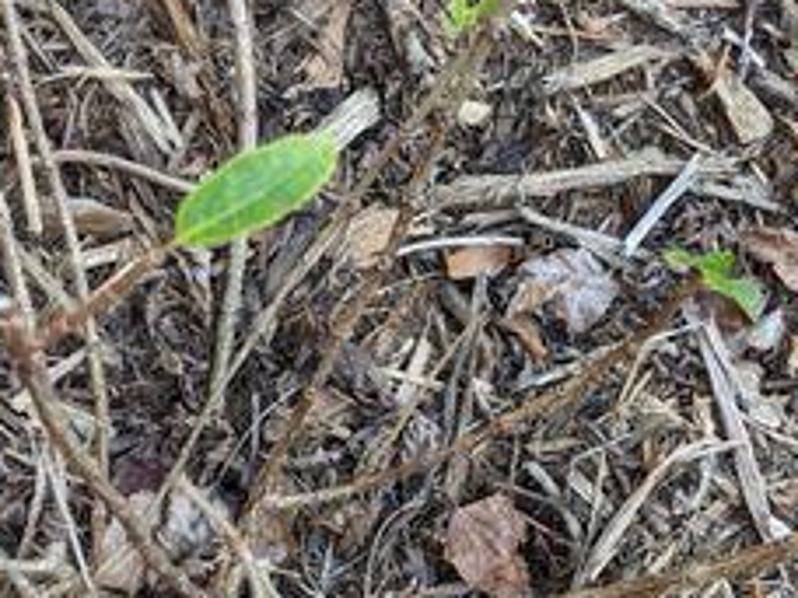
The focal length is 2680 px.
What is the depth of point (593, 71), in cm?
126.8
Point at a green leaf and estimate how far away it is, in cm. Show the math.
Position in the image: (257, 190)
Edge pixels: (176, 236), (334, 145)
Span in the image = √((334 - 176)² + (236 - 145)²) = 182 px
True span ≈ 5.8 cm
Depth = focal length × true span / span in the image = 2680 × 5.8 / 182 = 85.4 cm
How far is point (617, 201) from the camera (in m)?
1.27
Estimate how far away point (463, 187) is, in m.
1.25
